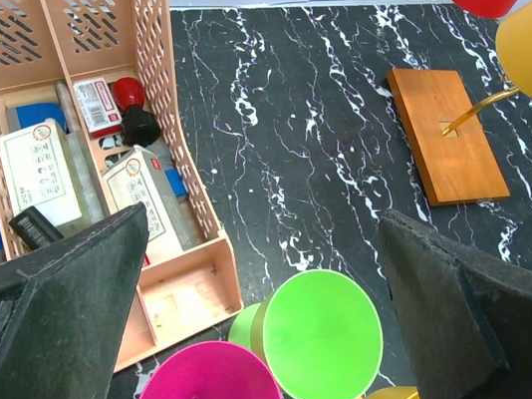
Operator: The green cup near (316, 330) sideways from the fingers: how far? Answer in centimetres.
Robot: 3.8 cm right
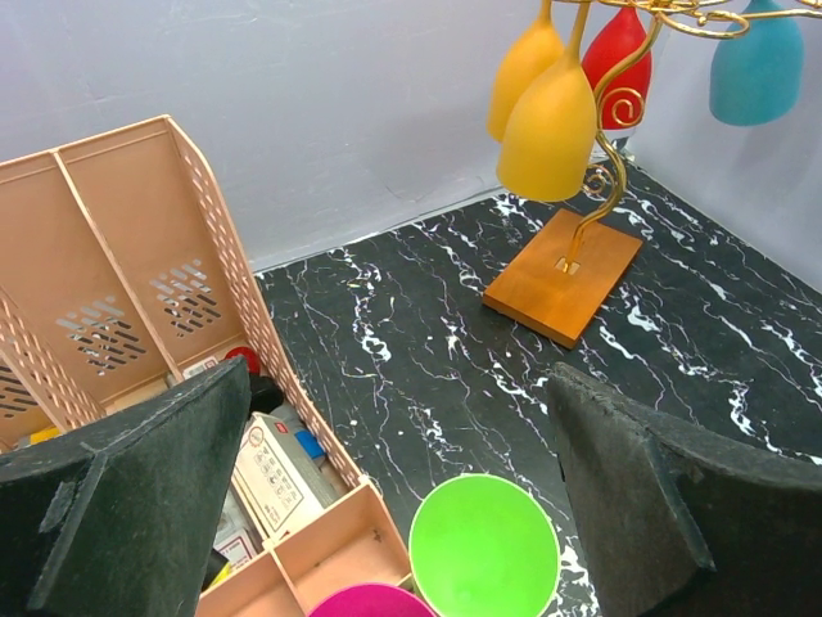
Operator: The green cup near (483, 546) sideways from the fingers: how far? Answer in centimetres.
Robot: 5.5 cm right
